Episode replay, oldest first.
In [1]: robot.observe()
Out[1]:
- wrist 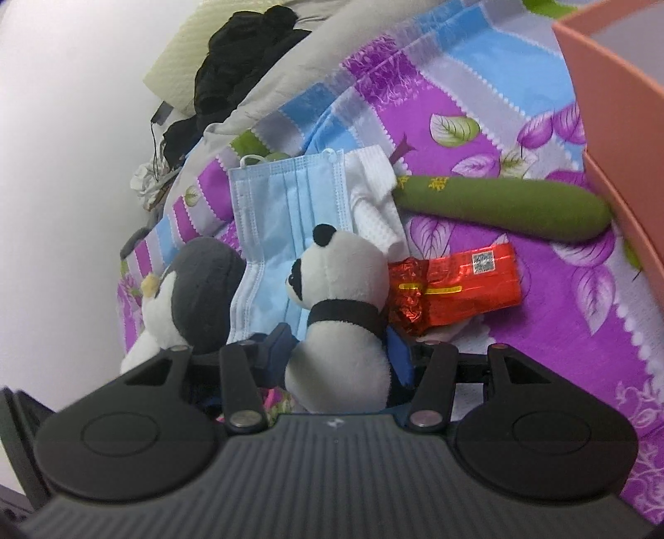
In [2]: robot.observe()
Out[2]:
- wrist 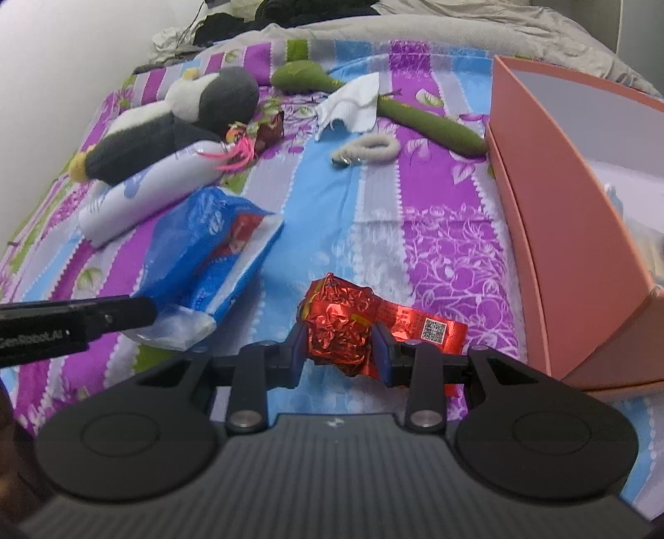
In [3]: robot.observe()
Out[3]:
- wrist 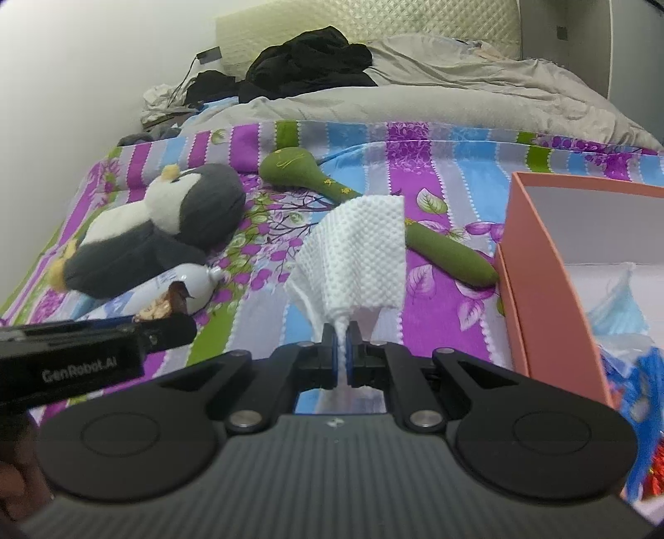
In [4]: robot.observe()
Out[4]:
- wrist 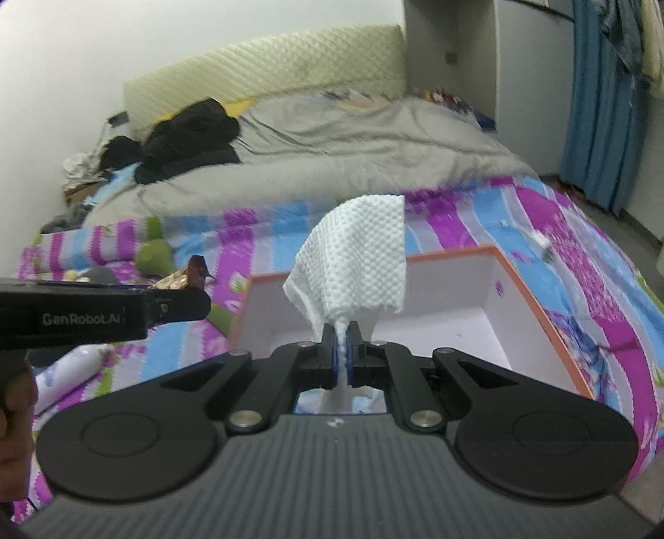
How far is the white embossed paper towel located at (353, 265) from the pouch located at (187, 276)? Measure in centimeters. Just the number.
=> 10.4
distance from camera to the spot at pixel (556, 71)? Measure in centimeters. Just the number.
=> 135.8
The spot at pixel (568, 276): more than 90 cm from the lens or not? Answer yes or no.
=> no
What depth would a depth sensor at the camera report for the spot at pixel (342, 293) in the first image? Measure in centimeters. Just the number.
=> 15.6
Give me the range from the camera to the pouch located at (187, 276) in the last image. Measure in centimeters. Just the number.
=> 17.3
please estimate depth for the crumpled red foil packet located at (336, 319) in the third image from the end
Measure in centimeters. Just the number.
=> 15.1
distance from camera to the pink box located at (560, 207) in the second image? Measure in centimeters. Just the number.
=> 13.6
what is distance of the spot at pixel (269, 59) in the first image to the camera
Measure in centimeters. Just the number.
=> 63.0
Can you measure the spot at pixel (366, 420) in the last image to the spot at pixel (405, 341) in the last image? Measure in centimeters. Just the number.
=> 38.1
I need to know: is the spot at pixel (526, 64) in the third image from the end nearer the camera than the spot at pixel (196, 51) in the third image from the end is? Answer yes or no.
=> yes
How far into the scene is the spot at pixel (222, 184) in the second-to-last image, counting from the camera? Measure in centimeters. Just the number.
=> 39.1
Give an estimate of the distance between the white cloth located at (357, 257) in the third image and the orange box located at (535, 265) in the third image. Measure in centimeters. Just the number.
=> 14.4
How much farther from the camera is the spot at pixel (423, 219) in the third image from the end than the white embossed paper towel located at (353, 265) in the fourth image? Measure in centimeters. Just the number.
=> 11.8
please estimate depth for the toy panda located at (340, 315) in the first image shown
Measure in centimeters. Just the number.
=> 15.0
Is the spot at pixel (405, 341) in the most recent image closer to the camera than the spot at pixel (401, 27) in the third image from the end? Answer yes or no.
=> yes
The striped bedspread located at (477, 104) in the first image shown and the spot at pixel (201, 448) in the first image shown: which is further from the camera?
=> striped bedspread located at (477, 104) in the first image shown
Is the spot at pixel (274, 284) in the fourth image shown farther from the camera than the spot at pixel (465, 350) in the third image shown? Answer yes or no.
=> yes
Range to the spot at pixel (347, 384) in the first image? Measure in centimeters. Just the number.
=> 14.0
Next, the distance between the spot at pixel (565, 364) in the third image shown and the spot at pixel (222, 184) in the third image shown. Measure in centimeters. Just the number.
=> 41.7
